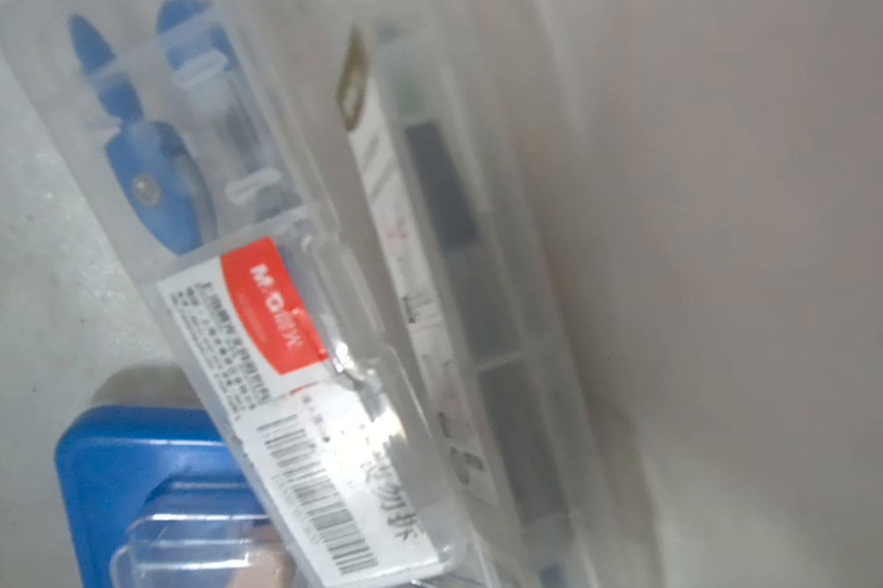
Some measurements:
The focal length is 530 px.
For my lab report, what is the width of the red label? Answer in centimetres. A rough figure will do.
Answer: 1 cm.
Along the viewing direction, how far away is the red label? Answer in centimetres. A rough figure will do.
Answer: 8 cm.
